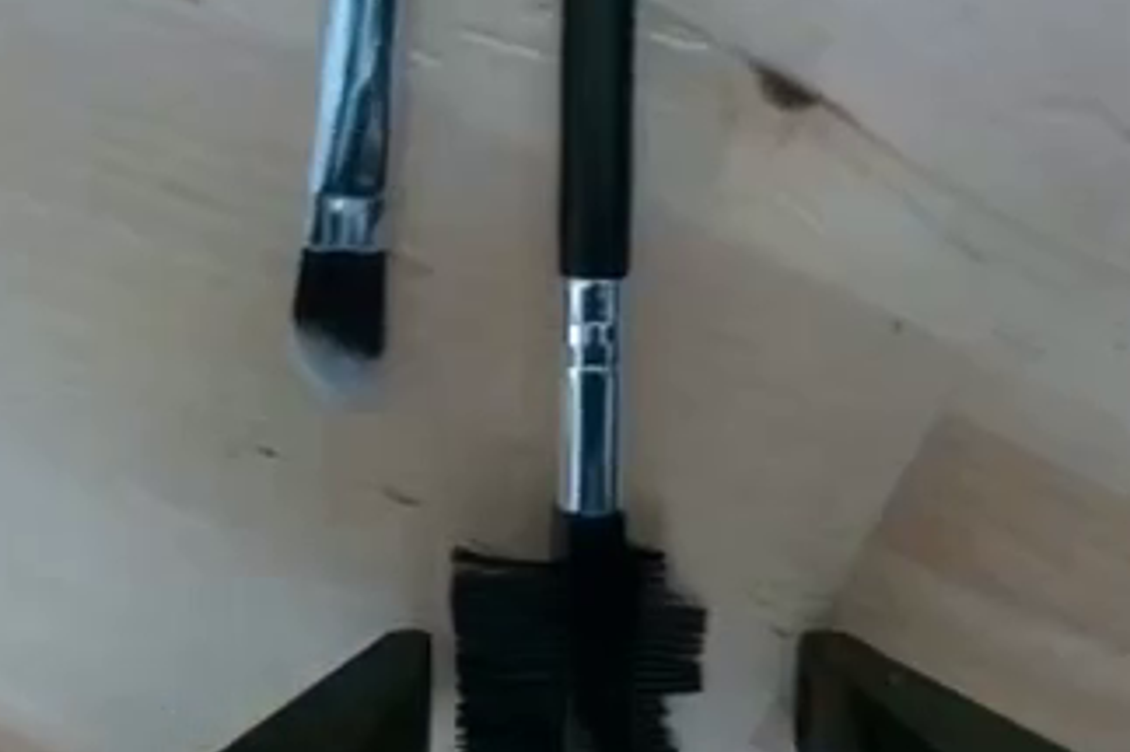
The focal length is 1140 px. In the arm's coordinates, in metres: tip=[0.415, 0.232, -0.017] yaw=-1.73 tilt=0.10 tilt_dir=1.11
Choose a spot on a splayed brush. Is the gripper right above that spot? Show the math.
Splayed brush: at (582, 554)
Where the gripper would land: (621, 675)
Offset right in the picture ≈ -0.004 m
Offset up in the picture ≈ 0.017 m
Picture right, in the arm's axes = (cos(yaw), sin(yaw)) = (cos(-1.73), sin(-1.73)) = (-0.159, -0.987)
Picture up, in the arm's axes = (-sin(yaw), cos(yaw)) = (0.987, -0.159)
Move = offset right × picture right + offset up × picture up = -0.004 × (-0.159, -0.987) + 0.017 × (0.987, -0.159) = (0.017, 0.001) m
Target = tip + move = (0.415, 0.232) + (0.017, 0.001) = (0.432, 0.233) m
Distance to move = √(0.017² + 0.001²) = 0.017 m
Lined up (within 0.02 m)? 0.017 < 0.02, so yes
